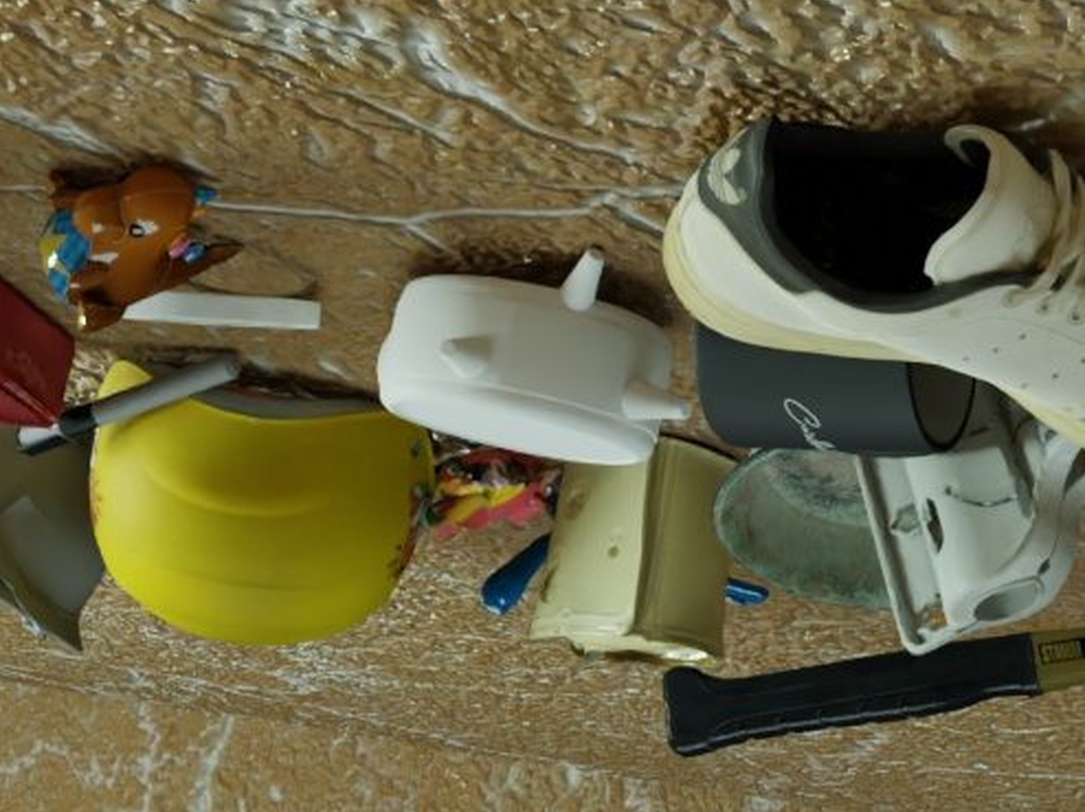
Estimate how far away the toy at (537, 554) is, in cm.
130.5
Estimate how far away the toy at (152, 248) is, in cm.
86.3
